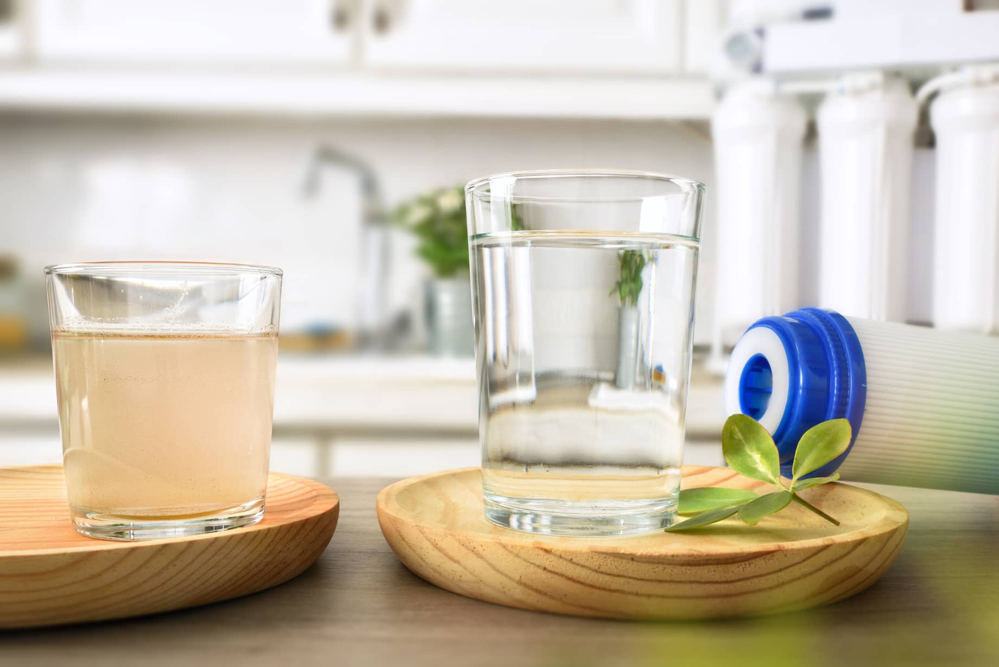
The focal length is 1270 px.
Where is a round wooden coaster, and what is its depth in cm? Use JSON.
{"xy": [653, 558], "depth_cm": 37.1}
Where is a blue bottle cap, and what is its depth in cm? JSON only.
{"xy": [799, 378], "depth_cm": 50.0}
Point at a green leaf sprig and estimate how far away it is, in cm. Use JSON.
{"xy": [766, 469], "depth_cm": 44.0}
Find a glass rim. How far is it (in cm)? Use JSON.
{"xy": [582, 173], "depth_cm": 43.4}
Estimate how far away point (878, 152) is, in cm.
113.7
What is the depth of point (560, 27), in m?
1.349
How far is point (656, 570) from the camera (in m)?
0.372
